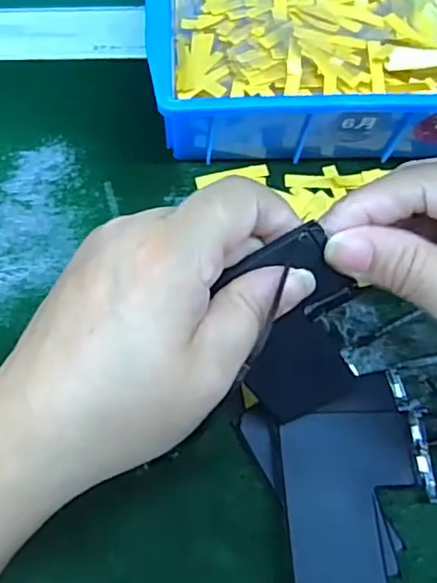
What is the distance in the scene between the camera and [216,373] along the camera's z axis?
18.9 cm

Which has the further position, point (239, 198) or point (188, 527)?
point (188, 527)

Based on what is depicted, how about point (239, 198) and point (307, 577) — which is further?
point (307, 577)

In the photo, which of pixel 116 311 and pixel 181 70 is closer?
pixel 116 311

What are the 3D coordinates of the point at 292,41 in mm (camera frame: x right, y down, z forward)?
(40, -136, 321)

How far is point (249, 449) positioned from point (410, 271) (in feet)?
0.395

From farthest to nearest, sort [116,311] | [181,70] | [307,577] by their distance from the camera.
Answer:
[181,70] → [307,577] → [116,311]

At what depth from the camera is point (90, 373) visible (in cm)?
17.8

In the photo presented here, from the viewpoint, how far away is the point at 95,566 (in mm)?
266

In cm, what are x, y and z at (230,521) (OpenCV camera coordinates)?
(0.4, 9.5, 27.8)

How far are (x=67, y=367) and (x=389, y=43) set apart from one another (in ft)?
0.862

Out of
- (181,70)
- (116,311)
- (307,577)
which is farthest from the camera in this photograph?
(181,70)

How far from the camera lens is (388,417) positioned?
0.280 metres

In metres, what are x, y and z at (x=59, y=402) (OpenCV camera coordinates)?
(-0.046, 0.031, 0.179)

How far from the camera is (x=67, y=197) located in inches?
12.51

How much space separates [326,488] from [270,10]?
9.66 inches

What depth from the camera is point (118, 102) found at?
0.337 metres

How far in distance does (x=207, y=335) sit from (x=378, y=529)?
0.131 m

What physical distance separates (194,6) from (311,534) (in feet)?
0.932

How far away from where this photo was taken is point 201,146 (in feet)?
1.059

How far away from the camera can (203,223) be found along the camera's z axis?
0.184 meters

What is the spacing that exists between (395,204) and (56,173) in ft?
0.624

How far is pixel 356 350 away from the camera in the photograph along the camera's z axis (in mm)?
306
